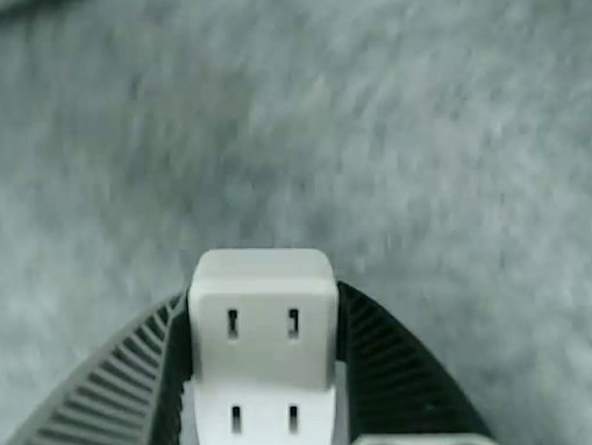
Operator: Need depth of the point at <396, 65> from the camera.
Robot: around 0.147m
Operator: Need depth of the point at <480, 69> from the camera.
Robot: around 0.147m
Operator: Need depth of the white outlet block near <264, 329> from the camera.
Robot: around 0.110m
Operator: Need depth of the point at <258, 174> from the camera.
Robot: around 0.158m
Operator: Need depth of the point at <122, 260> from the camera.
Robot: around 0.168m
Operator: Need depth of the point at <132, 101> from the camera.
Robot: around 0.152m
